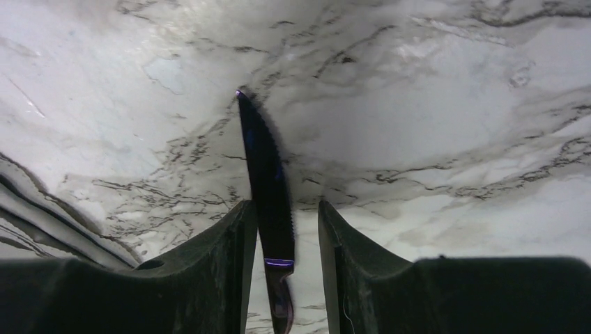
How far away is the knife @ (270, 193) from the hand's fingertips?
around 0.012 m
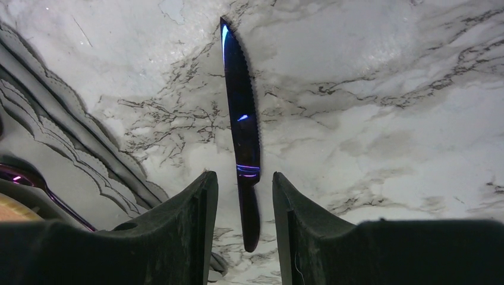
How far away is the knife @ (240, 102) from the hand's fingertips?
around 0.048 m
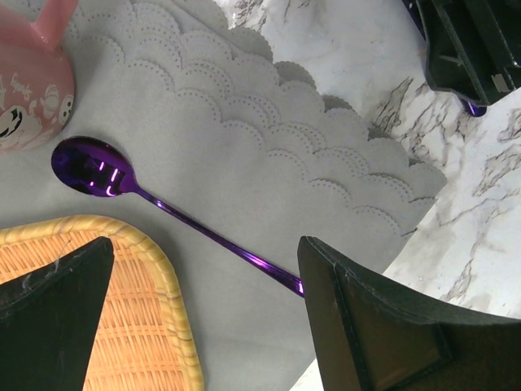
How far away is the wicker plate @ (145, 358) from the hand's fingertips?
around 0.173 m
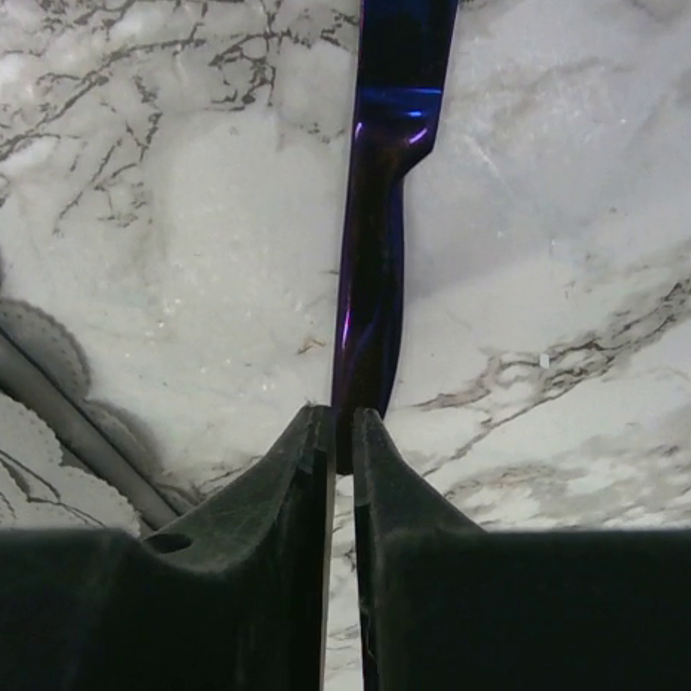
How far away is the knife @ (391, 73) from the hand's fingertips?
around 0.077 m
